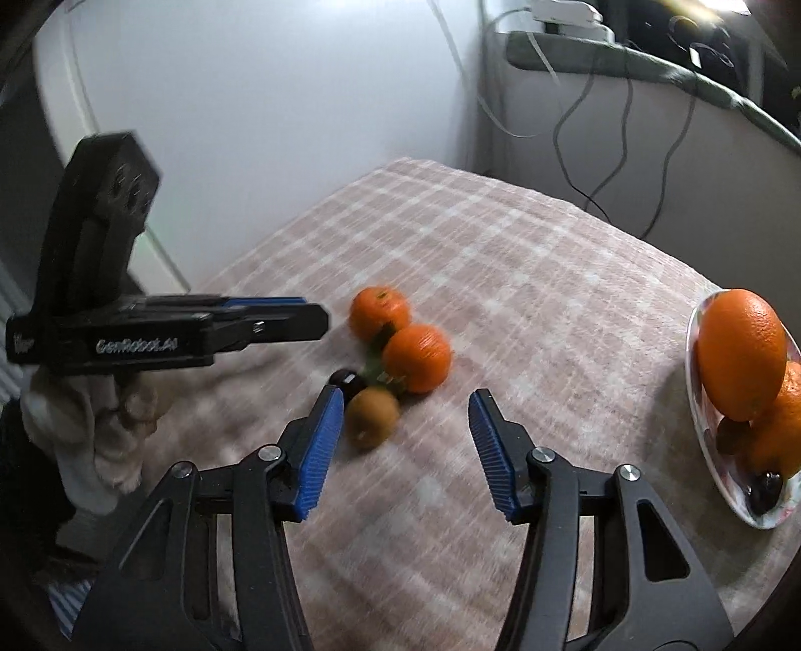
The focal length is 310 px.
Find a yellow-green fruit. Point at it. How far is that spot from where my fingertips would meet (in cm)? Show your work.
Where the fingertips would meet: at (405, 401), depth ≈ 12.9 cm
Yellow-green fruit: at (374, 412), depth ≈ 14.6 cm
Forward = object depth - fingertip depth = 14.6 - 12.9 = 1.7 cm
Right of the fingertips ≈ -1.5 cm
Down from the fingertips ≈ 1.1 cm
Distance = sqrt(forward^2 + right^2 + down^2) = sqrt(1.7^2 + (-1.5)^2 + 1.1^2) = 2.5 cm
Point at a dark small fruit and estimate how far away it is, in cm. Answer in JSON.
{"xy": [349, 380], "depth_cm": 16.4}
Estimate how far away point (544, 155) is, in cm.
48.4
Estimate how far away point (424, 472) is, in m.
0.142
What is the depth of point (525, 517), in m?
0.061
